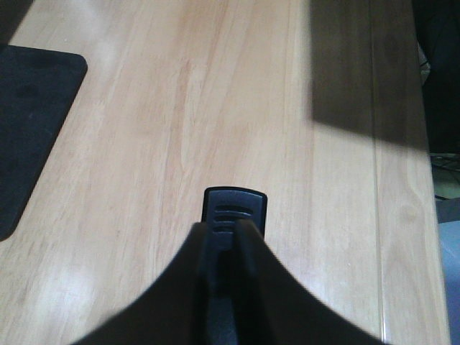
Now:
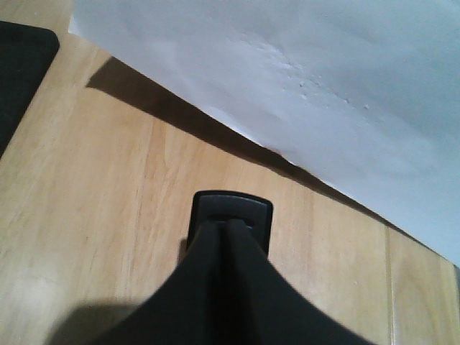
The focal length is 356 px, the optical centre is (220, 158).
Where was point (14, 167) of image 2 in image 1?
[56, 173]
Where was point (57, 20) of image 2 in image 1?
[85, 45]
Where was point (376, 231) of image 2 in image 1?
[367, 220]
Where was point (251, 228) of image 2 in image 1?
[250, 215]
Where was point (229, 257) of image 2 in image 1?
on the gripper
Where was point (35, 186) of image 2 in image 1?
[74, 189]
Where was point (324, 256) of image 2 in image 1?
[321, 243]
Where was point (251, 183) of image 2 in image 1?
[256, 181]
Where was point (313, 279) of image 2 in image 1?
[312, 262]
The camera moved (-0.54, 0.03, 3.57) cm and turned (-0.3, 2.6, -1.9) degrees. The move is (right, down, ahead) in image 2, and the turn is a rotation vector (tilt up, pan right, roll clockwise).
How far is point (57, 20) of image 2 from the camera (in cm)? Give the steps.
In image 1: (85, 45)
Lens distortion: small
Corrected for the turn = (85, 45) rotated by (0.3, -2.6, 1.9) degrees = (70, 36)
Disparity in y = 36 - 20 = 16 px
Pixels from centre = 36 - 158 = -122 px
Depth = (focal length · move down - pixels from centre · move ahead) / disparity = (356 · 0.03 - (-122) · 3.57) / 16 = (10.68 - (-435.54)) / 16 = 446.22 / 16 = 27.9 cm
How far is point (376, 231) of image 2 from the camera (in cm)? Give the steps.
In image 1: (367, 220)
Lens distortion: small
Corrected for the turn = (367, 220) rotated by (0.3, -2.6, 1.9) degrees = (346, 222)
Disparity in x = 346 - 376 = -30 px
Pixels from centre = 346 - 220 = 126 px
Depth = (focal length · move right - pixels from centre · move ahead) / disparity = (356 · (-0.54) - 126 · 3.57) / (-30) = (-192.24 - 449.82) / (-30) = -642.06 / (-30) = 21.4 cm
